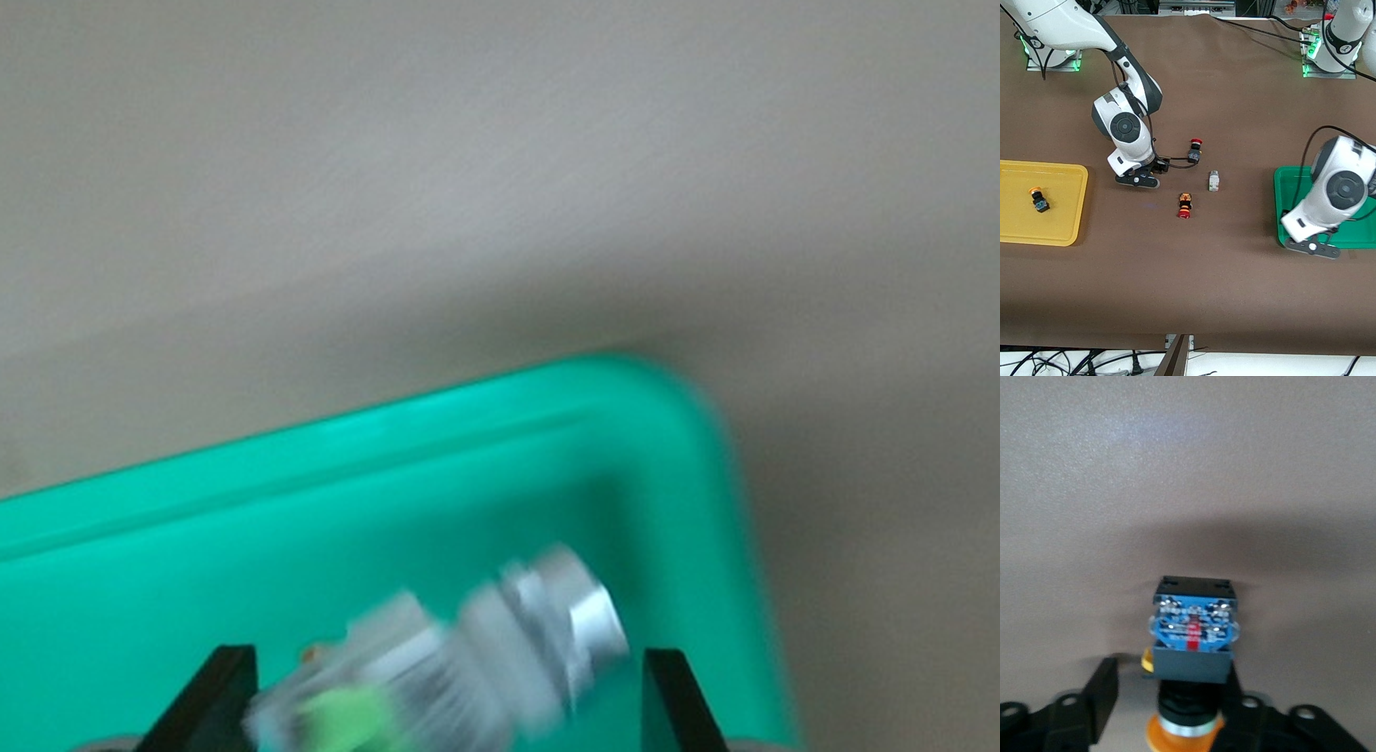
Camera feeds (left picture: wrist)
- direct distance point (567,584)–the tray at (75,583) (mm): 188
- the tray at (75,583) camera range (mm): 276
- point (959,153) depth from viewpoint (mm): 234
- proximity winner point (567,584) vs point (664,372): point (567,584)
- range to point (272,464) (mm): 250
